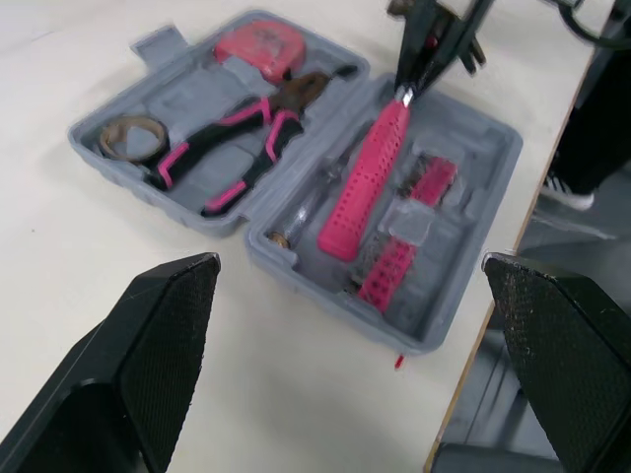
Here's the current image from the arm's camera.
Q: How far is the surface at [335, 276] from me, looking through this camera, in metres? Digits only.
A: 0.225
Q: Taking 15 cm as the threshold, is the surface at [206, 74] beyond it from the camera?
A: Yes.
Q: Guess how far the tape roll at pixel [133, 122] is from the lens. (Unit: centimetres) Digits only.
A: 25.6
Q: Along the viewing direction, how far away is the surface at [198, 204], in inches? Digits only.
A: 9.2
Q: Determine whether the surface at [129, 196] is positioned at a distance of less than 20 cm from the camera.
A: No.
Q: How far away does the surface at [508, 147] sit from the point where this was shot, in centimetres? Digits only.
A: 29.0
